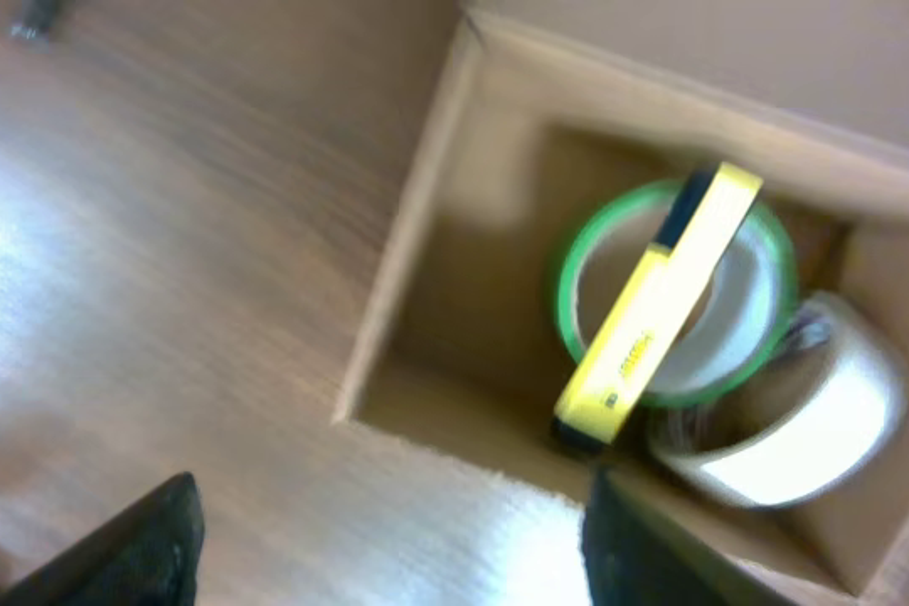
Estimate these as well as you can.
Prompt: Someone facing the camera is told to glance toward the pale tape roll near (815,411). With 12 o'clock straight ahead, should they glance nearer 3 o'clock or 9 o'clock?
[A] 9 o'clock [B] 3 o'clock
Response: A

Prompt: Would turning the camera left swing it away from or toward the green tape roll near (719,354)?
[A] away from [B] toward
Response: A

